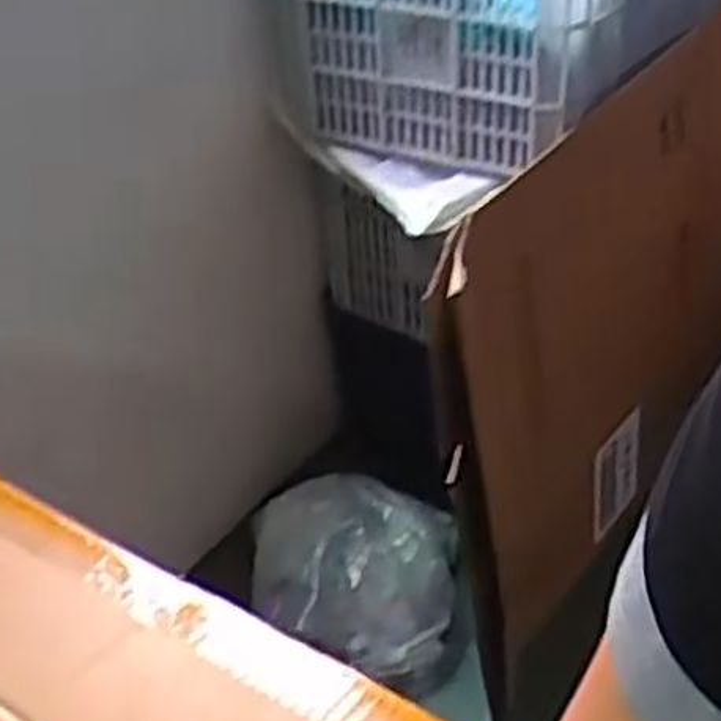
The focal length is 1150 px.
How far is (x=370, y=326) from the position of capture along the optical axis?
73.88 inches

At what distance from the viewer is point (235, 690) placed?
620 mm

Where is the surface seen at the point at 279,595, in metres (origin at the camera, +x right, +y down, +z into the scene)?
(-0.112, 0.326, 1.593)

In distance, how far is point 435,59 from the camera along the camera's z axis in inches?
55.72

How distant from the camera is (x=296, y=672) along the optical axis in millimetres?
618

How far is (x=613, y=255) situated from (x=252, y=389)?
0.735 m

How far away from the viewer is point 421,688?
154.7 cm

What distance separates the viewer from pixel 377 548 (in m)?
1.576

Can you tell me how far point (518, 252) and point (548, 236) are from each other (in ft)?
0.217

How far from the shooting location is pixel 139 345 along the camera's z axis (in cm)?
174.8

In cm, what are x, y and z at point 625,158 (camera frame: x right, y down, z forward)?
(33.9, -25.8, 147.4)

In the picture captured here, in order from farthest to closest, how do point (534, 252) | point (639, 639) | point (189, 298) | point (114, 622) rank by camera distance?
point (189, 298) → point (534, 252) → point (114, 622) → point (639, 639)

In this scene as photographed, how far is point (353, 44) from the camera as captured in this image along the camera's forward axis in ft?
4.734

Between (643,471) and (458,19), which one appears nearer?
(458,19)

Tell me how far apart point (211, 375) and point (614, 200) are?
750mm

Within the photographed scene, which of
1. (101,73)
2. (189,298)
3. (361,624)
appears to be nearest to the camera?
(101,73)

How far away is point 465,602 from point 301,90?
0.735 m

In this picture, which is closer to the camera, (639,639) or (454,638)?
(639,639)

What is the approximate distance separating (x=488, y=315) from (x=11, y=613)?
801mm

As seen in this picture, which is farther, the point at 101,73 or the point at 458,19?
the point at 458,19

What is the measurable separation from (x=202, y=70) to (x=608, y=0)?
0.486m

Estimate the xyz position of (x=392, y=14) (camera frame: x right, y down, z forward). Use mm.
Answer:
(39, -414, 1401)

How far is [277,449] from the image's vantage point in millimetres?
2151
